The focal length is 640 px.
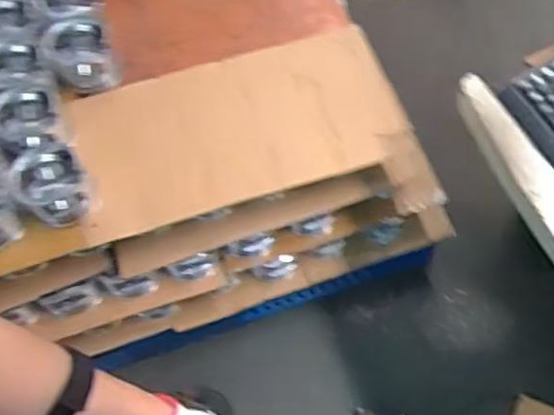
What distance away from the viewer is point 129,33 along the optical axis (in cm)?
127.0

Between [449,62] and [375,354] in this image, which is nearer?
[375,354]

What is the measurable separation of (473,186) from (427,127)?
0.253m

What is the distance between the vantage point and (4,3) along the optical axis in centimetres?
122.9

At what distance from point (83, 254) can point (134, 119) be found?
25.8cm

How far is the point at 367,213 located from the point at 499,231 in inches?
15.65

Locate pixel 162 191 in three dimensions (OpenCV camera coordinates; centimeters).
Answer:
(-19.7, -2.8, 113.1)

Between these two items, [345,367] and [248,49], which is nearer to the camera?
[248,49]

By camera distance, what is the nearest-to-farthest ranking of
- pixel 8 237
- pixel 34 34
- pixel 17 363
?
pixel 17 363 < pixel 8 237 < pixel 34 34

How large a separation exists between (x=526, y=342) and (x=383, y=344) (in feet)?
1.046

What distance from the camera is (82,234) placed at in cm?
109.8

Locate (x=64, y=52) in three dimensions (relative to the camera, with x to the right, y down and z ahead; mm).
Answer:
(-379, -278, 1178)

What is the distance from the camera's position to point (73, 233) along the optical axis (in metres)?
1.097

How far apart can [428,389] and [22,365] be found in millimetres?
1095

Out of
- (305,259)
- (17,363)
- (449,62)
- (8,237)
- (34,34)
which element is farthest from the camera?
(449,62)

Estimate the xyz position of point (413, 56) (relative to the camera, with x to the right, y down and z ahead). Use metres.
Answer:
(0.380, -0.420, 1.747)

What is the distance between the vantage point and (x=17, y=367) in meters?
0.469

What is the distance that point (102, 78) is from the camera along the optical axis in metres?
1.195

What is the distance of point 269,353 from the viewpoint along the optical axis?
1.456 metres

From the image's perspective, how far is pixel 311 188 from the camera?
1178 millimetres

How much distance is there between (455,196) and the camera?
1.543 meters

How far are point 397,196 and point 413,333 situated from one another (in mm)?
388
